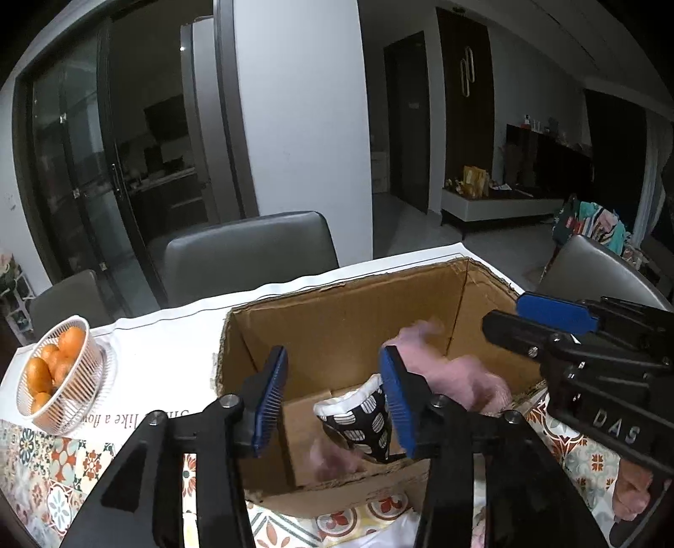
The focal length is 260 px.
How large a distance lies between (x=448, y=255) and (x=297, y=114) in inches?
36.77

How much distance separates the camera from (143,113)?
1996 millimetres

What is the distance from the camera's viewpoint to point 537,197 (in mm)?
2098

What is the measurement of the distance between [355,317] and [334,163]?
3.664 feet

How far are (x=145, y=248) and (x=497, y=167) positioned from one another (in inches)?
124.07

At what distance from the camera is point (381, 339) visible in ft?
0.83

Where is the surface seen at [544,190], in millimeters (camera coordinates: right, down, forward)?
(2653, -1214, 2293)

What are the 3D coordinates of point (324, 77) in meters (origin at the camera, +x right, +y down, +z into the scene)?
(-0.041, -0.949, 0.897)

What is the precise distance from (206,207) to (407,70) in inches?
100.93

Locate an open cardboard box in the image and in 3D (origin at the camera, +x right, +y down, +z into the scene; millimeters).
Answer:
(337, 312), at (3, 22, 220)

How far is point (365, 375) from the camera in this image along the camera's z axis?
0.28m

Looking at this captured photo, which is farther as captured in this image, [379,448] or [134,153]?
[134,153]

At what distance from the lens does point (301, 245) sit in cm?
50.4

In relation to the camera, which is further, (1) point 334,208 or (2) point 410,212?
(2) point 410,212

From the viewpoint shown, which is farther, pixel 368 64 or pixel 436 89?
pixel 368 64

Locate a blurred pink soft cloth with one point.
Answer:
(468, 375)

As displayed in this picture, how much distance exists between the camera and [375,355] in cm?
26.5

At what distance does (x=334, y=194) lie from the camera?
49.12 inches

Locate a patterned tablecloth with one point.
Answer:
(51, 476)

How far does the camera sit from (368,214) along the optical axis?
4.480 feet
